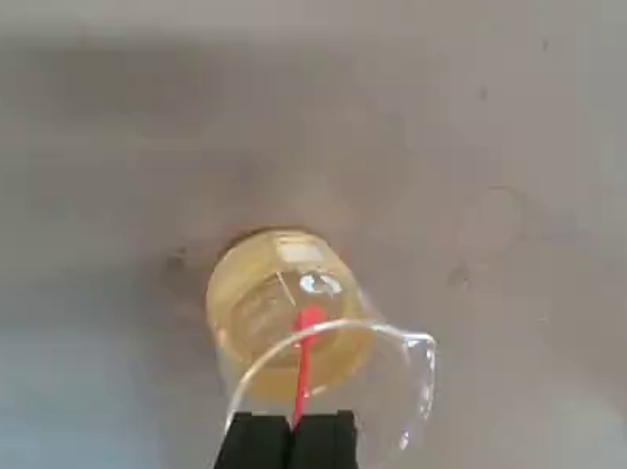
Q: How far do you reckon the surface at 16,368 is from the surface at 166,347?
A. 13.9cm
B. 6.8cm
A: B.
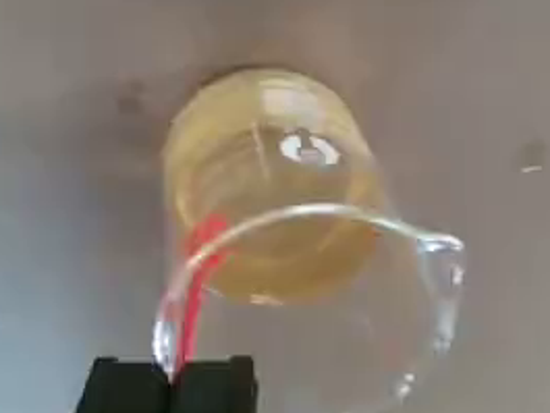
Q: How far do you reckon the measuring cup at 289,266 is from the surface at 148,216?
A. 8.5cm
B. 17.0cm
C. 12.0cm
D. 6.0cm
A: D.
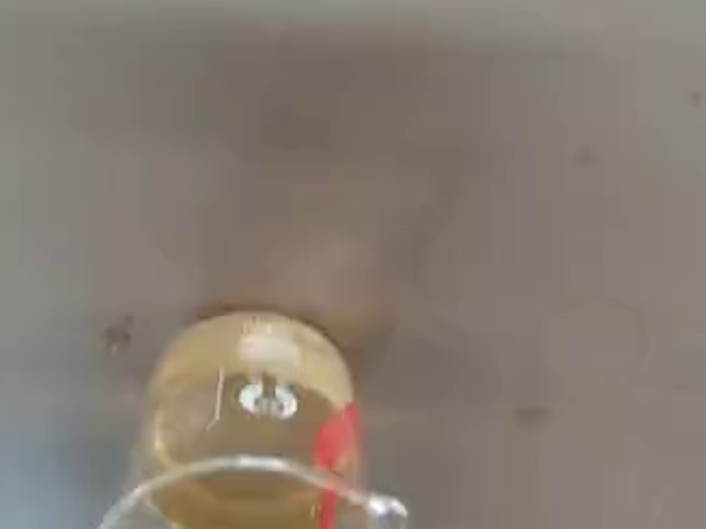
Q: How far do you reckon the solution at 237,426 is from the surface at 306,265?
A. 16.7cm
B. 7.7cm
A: B.
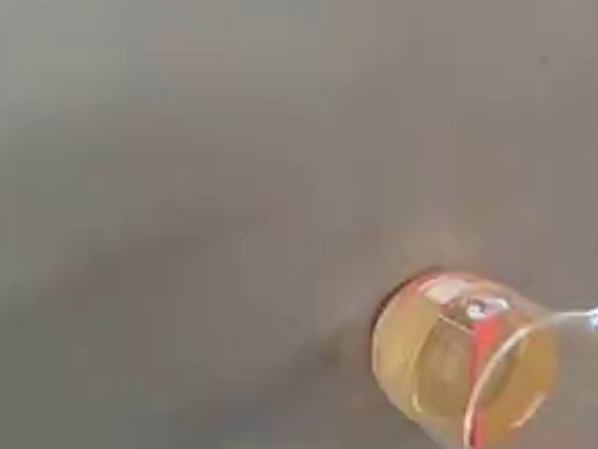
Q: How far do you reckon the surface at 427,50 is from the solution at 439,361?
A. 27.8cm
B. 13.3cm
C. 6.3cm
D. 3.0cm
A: B.
